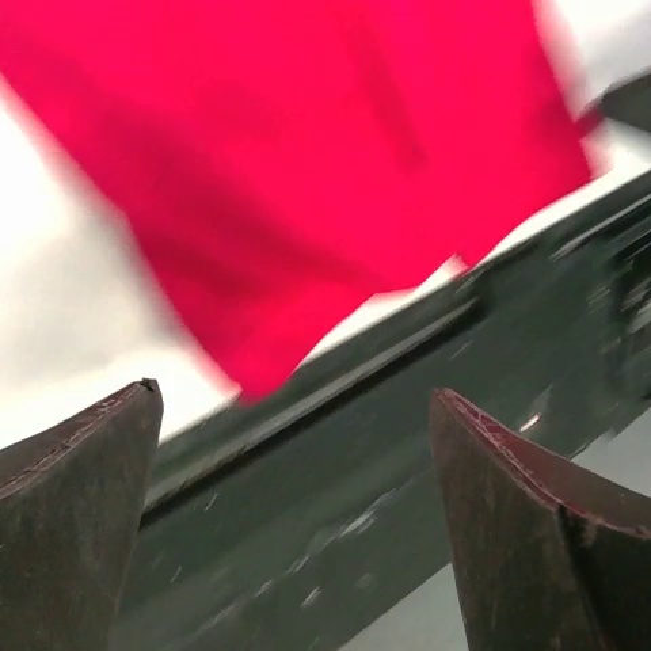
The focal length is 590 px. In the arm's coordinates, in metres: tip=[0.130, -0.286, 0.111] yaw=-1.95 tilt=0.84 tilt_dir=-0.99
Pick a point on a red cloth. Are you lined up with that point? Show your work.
Red cloth: at (284, 151)
Going straight down, the gripper lands at: (176, 332)
Gap right in the picture ≈ 0.041 m
Gap up in the picture ≈ 0.066 m
Picture right, in the arm's axes = (cos(yaw), sin(yaw)) = (cos(-1.95), sin(-1.95)) = (-0.370, -0.929)
Picture up, in the arm's axes = (-sin(yaw), cos(yaw)) = (0.929, -0.370)
Move = gap right · picture right + gap up · picture up = 0.041 · (-0.370, -0.929) + 0.066 · (0.929, -0.370) = (0.046, -0.063) m
Target = tip + move = (0.130, -0.286) + (0.046, -0.063) = (0.176, -0.349) m
Distance to move = √(0.046² + (-0.063)²) = 0.078 m
Lined up (within 0.02 m)? 0.078 ≥ 0.02, so no
